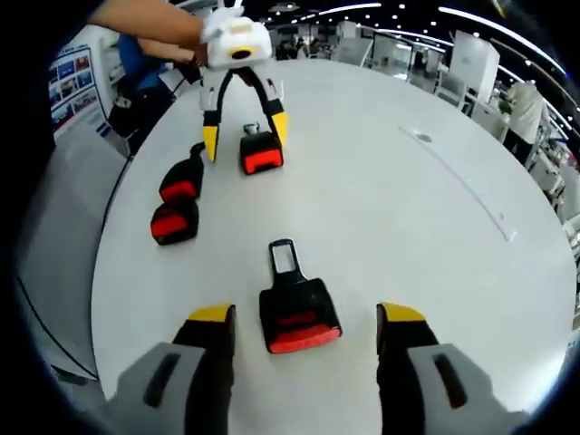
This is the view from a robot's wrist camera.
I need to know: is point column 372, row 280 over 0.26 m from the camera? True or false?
false
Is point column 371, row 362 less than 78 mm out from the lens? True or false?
false
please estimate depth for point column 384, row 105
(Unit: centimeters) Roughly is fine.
40 cm
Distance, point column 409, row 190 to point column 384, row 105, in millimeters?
348 mm
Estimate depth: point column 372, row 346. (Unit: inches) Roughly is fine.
4 in
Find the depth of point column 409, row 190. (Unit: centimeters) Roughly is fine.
21 cm
